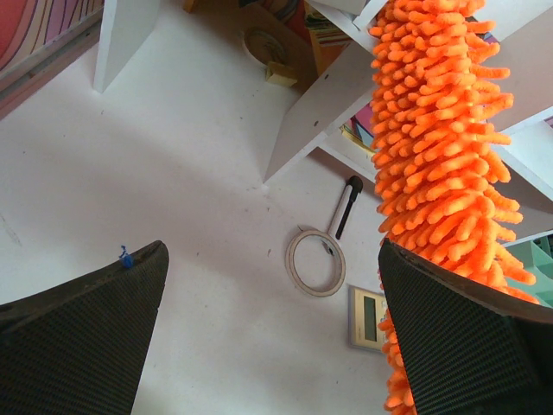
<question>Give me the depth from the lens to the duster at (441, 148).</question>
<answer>0.215 m</answer>
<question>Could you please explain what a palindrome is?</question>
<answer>A palindrome is a word or phrase that reads the same forwards and backwards, such as "level".</answer>
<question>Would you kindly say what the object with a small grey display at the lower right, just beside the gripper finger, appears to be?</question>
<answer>It appears to be a calculator.</answer>
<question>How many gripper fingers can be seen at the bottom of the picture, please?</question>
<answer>Two gripper fingers.</answer>
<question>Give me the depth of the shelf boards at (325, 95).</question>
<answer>0.433 m</answer>
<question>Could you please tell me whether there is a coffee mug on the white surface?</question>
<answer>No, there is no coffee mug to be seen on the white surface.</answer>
